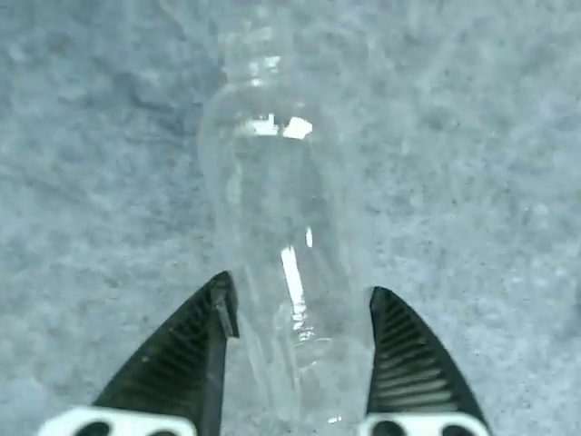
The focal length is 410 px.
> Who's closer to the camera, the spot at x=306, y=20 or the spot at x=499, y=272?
The spot at x=306, y=20.
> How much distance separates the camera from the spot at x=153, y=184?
About 13.0 centimeters.
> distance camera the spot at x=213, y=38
About 11.7 centimeters.
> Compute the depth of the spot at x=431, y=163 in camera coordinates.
About 13.1 centimeters.
